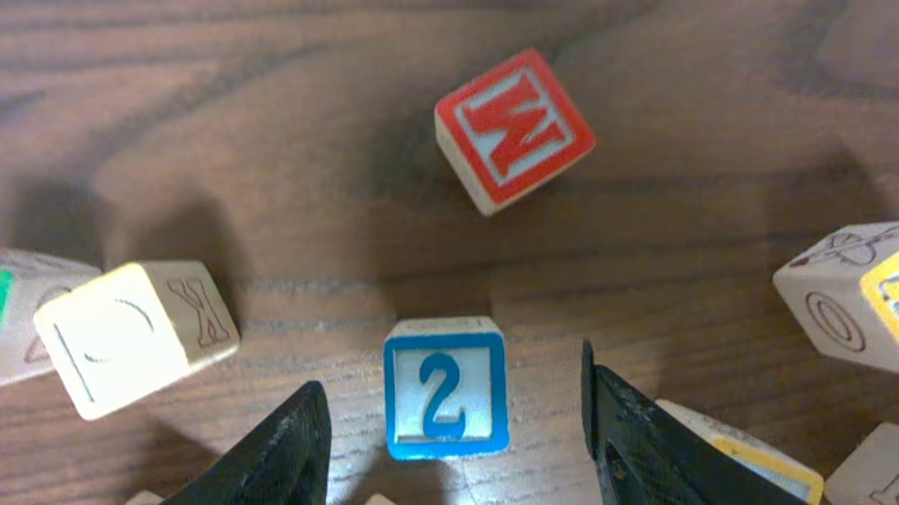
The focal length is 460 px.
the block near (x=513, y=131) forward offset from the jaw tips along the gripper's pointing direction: 2 in
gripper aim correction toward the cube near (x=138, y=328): left 3 in and up 0 in
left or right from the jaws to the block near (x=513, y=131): right
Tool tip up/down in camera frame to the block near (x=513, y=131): up
